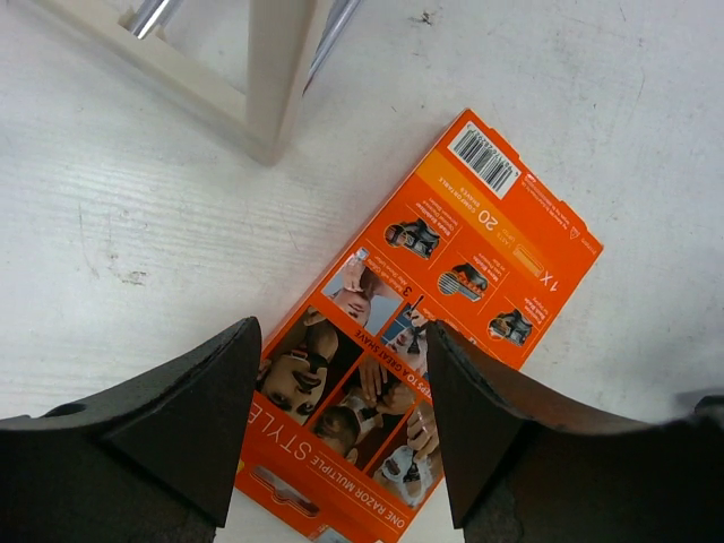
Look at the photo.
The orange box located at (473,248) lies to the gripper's right.
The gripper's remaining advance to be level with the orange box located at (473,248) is 6 cm.
